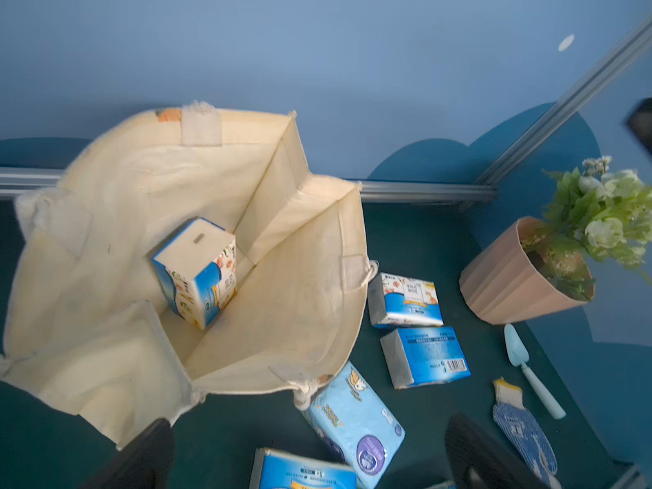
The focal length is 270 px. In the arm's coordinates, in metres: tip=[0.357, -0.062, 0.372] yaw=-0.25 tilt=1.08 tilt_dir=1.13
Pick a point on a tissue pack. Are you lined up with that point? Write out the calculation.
Tissue pack: pixel (195, 262)
Spot straight below the gripper: (223, 439)
Error right in the image ≈ -0.071 m
Error up in the image ≈ 0.161 m
Image right, in the arm's axes = (cos(yaw), sin(yaw)) = (cos(-0.25), sin(-0.25)) = (0.969, -0.247)
Image up, in the arm's axes = (-sin(yaw), cos(yaw)) = (0.247, 0.969)
Move = error right * image right + error up * image up = -0.071 * (0.969, -0.247) + 0.161 * (0.247, 0.969) = (-0.029, 0.174) m
Goal = tip + move = (0.357, -0.062) + (-0.029, 0.174) = (0.328, 0.112) m
Distance to move = sqrt((-0.029)^2 + 0.174^2) = 0.176 m
Lined up (within 0.02 m)? 0.176 >= 0.02, so no
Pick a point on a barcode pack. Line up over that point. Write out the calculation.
Barcode pack: pixel (424, 353)
Spot straight below the gripper: (223, 439)
Error right in the image ≈ 0.315 m
Error up in the image ≈ 0.118 m
Image right, in the arm's axes = (cos(yaw), sin(yaw)) = (cos(-0.25), sin(-0.25)) = (0.969, -0.247)
Image up, in the arm's axes = (-sin(yaw), cos(yaw)) = (0.247, 0.969)
Move = error right * image right + error up * image up = 0.315 * (0.969, -0.247) + 0.118 * (0.247, 0.969) = (0.334, 0.037) m
Goal = tip + move = (0.357, -0.062) + (0.334, 0.037) = (0.691, -0.025) m
Distance to move = sqrt(0.334^2 + 0.037^2) = 0.336 m
Lined up before moving (within 0.02 m)? 0.336 >= 0.02, so no
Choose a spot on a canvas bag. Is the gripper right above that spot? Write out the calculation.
Canvas bag: pixel (255, 186)
Spot straight below the gripper: (223, 439)
Error right in the image ≈ -0.019 m (measured parallel to the ground, though from here the point appears right of the landing spot)
Error up in the image ≈ 0.247 m
Image right, in the arm's axes = (cos(yaw), sin(yaw)) = (cos(-0.25), sin(-0.25)) = (0.969, -0.247)
Image up, in the arm's axes = (-sin(yaw), cos(yaw)) = (0.247, 0.969)
Move = error right * image right + error up * image up = -0.019 * (0.969, -0.247) + 0.247 * (0.247, 0.969) = (0.043, 0.244) m
Goal = tip + move = (0.357, -0.062) + (0.043, 0.244) = (0.400, 0.182) m
Distance to move = sqrt(0.043^2 + 0.244^2) = 0.248 m
Lined up (within 0.02 m)? 0.248 >= 0.02, so no
